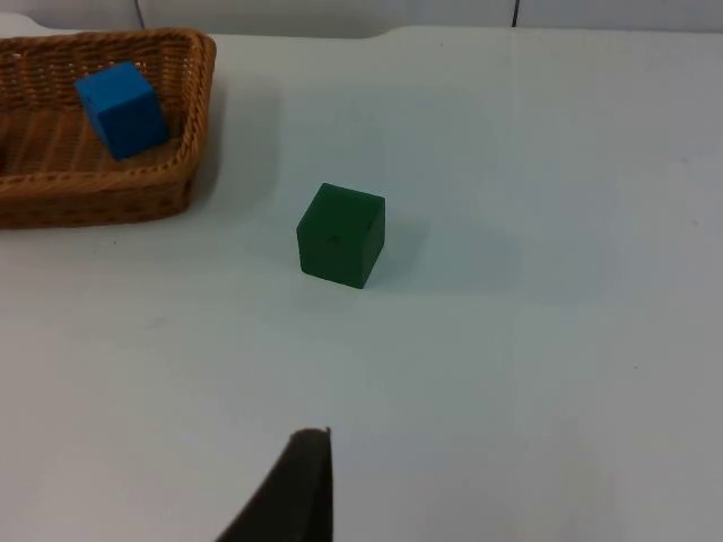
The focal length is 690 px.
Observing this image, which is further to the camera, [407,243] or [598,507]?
[407,243]

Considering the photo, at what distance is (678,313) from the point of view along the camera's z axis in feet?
1.552

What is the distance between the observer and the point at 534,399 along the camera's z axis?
43.3 cm

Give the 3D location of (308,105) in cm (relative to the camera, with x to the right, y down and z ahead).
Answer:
(-4.7, -17.1, 63.5)

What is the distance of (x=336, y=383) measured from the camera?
44.4 centimetres

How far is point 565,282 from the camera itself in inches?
19.42

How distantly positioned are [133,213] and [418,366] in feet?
0.829

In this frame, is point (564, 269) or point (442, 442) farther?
point (564, 269)

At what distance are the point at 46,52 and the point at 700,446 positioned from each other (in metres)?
0.586

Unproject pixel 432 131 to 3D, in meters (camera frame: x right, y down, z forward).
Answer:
(0.063, -0.140, 0.606)

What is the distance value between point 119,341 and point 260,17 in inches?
16.31

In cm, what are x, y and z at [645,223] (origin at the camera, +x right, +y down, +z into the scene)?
(21.7, -5.2, 52.8)

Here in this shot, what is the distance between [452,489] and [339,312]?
14.7cm

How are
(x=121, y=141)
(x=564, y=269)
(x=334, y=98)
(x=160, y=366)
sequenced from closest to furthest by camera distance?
(x=160, y=366), (x=564, y=269), (x=121, y=141), (x=334, y=98)

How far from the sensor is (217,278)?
1.654ft

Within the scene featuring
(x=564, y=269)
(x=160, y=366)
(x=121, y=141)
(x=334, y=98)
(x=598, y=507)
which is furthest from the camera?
(x=334, y=98)

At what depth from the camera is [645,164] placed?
0.572 m

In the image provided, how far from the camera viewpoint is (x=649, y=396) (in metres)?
0.432

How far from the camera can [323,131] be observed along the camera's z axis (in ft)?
2.001

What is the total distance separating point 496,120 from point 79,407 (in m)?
0.413

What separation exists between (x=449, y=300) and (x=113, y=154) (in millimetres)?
299

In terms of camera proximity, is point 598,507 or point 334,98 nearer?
point 598,507

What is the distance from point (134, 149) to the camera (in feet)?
1.876
